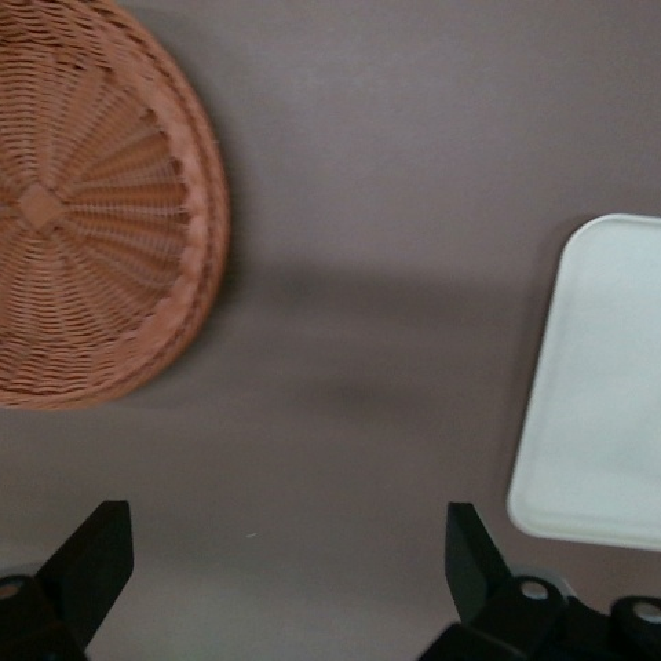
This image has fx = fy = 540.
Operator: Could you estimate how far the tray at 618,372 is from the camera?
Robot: 411 millimeters
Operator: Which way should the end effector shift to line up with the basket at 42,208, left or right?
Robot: left
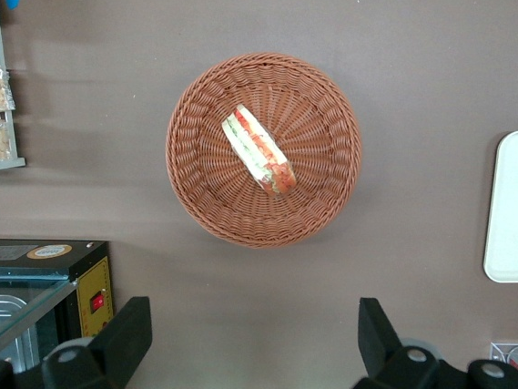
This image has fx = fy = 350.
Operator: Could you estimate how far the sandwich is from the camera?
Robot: 478 millimeters
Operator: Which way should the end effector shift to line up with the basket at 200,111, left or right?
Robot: left
